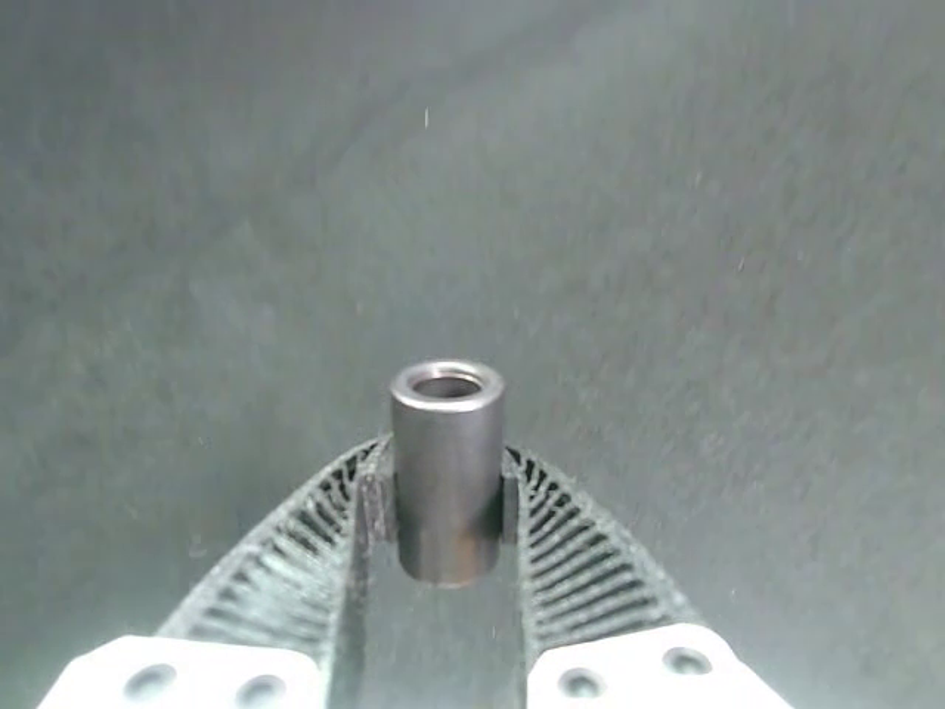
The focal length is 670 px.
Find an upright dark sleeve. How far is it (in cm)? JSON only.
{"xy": [446, 429], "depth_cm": 11.2}
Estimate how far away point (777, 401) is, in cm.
21.4
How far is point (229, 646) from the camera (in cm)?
7.9
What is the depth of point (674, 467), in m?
0.206
